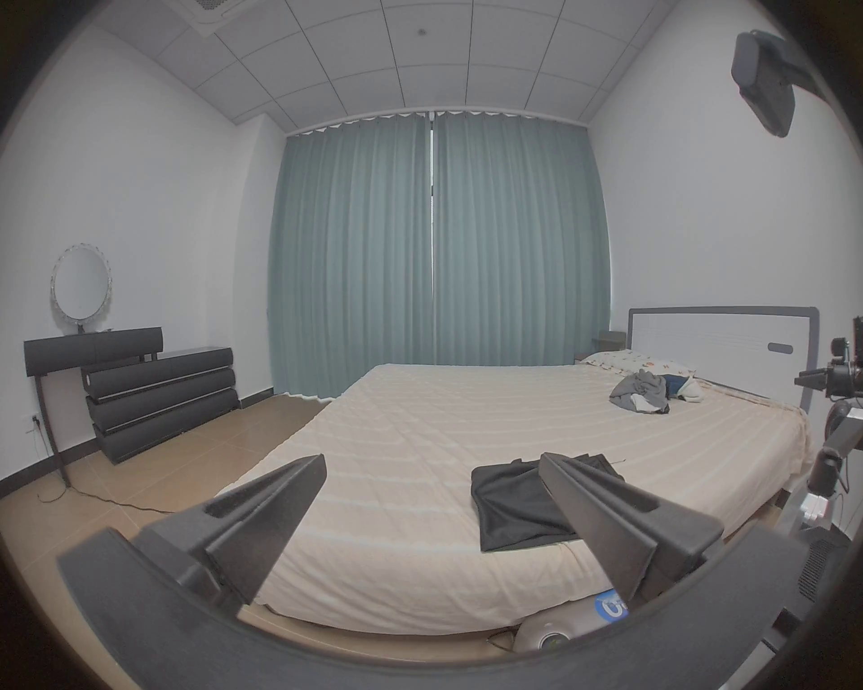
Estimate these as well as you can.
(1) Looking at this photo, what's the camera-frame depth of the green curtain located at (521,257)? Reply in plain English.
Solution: The distance between the lens and the green curtain located at (521,257) is 1851 mm.
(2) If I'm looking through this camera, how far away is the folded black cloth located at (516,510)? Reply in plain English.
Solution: From the viewpoint of this photo, the folded black cloth located at (516,510) is 318 mm away.
